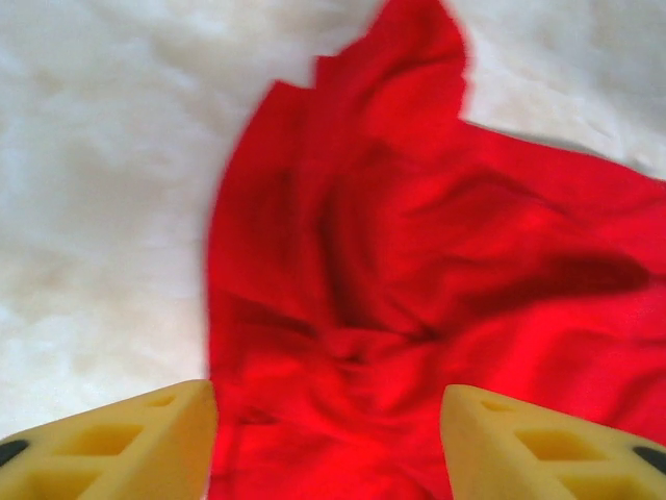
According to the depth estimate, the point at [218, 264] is 176 mm from the camera.
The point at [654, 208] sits 229 mm from the camera.
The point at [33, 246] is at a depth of 164 mm.
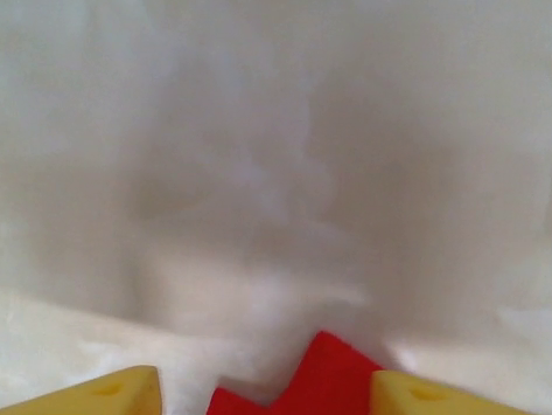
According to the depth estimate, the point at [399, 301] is 101 mm from the camera.
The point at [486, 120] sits 94 mm from the camera.
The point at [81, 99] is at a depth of 97 mm.
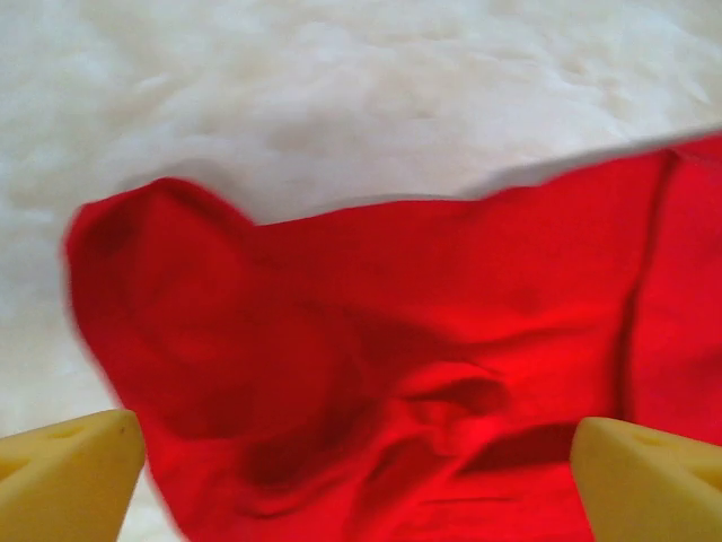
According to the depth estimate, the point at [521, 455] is 202 mm from the camera.
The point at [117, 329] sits 198 mm from the camera.
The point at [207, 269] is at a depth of 201 mm.
